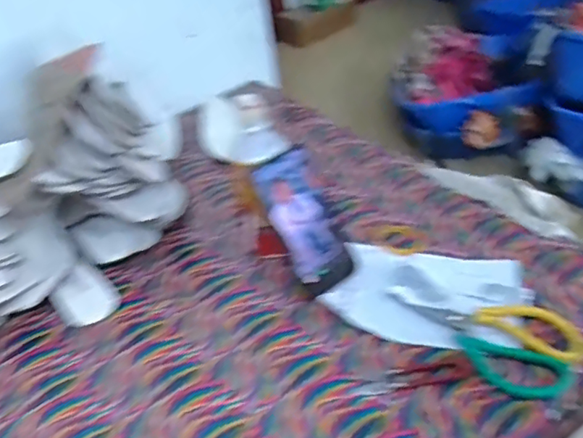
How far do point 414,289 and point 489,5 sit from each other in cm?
238.0

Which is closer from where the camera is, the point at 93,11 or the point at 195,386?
the point at 195,386

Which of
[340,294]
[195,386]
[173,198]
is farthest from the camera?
[173,198]

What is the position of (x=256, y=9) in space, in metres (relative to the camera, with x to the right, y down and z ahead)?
(-0.065, -0.387, 1.035)

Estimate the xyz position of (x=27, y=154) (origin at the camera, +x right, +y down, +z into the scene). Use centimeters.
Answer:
(-29.0, -7.0, 62.1)

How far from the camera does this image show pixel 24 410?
56.4 centimetres

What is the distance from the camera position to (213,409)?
539mm

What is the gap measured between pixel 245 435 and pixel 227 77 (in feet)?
2.50

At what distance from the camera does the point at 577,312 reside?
57.6 centimetres

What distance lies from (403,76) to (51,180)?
1654 millimetres

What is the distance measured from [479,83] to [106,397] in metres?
1.90

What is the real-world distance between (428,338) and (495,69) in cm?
172.5

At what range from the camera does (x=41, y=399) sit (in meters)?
0.57

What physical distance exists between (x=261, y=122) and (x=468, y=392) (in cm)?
34.3

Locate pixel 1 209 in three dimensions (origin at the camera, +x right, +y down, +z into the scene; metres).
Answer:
(-0.321, -0.011, 0.627)

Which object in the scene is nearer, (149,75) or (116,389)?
(116,389)

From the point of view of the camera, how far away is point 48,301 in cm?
65.9

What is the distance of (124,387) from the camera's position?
56.4 centimetres

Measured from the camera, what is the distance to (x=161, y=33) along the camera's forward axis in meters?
1.06

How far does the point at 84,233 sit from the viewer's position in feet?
2.42

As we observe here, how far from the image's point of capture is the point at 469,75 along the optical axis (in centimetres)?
203.4

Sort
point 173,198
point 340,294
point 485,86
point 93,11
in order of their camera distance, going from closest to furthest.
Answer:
point 340,294 → point 173,198 → point 93,11 → point 485,86

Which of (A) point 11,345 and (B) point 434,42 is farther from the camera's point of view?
(B) point 434,42
